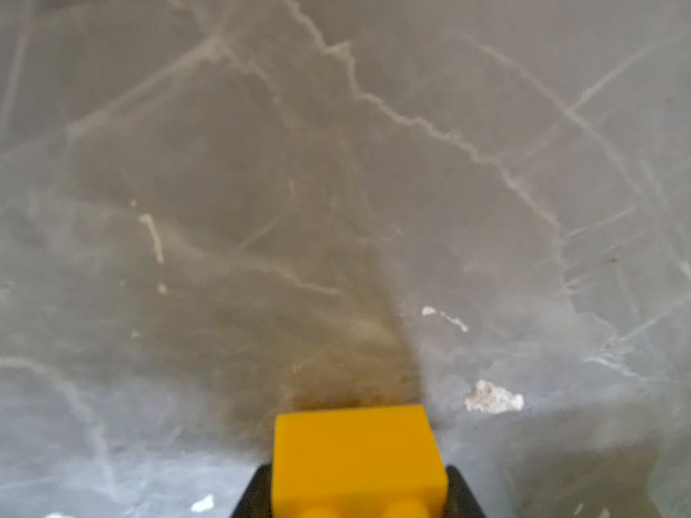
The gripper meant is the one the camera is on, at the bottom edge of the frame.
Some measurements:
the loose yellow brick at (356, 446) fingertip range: 0.013 m
